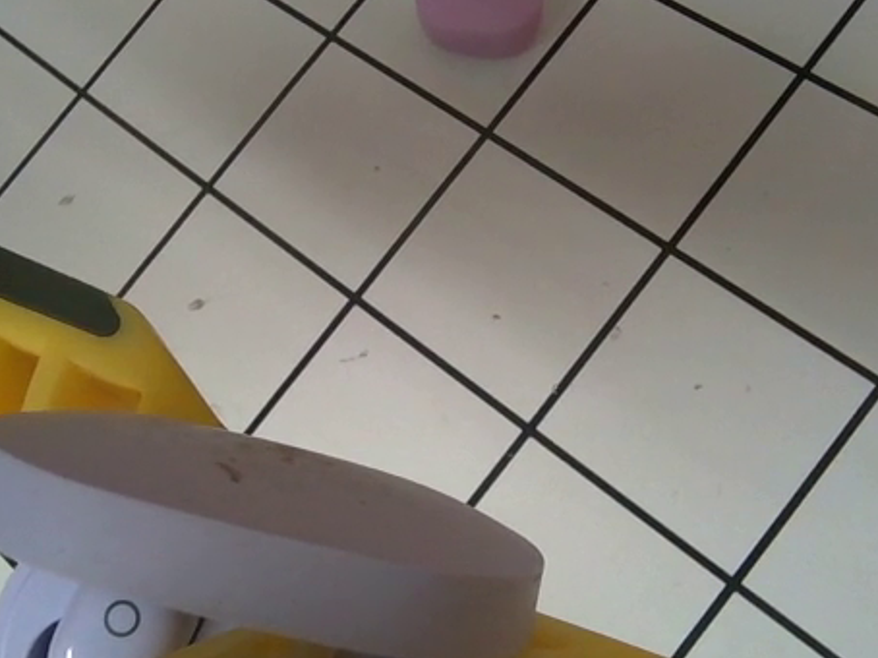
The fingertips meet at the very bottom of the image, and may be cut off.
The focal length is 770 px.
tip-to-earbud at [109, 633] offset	Left: 3.2 centimeters, then up: 0.8 centimeters, then back: 0.6 centimeters
